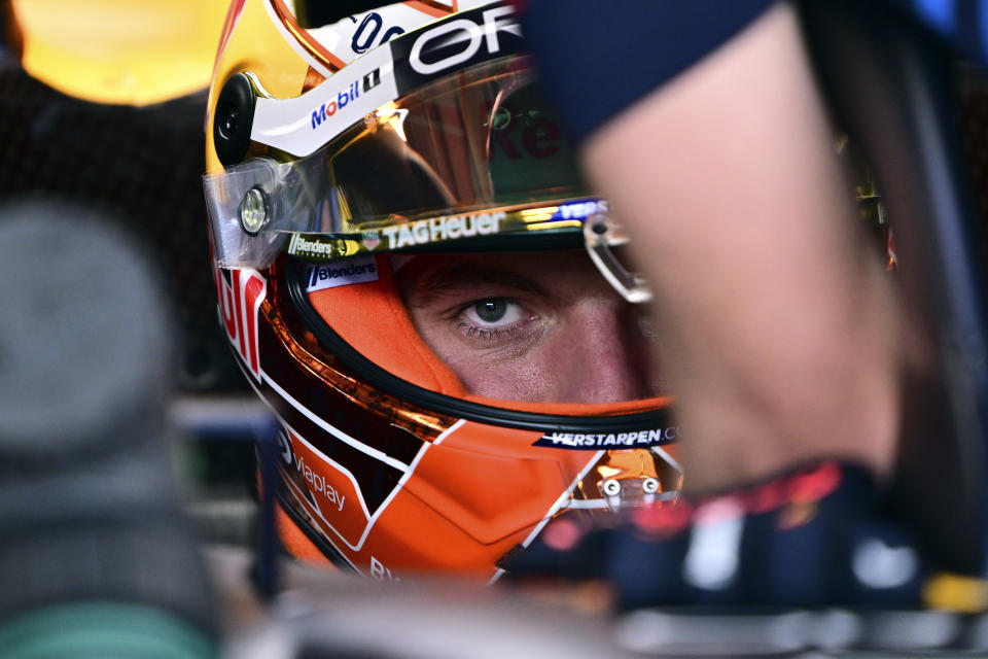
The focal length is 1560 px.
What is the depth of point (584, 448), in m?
0.591
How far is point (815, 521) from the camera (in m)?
0.382
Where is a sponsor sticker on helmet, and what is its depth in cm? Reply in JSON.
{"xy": [609, 440], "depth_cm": 59.2}
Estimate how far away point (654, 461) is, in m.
0.593
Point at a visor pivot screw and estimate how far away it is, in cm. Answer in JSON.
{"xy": [234, 119], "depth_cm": 64.9}
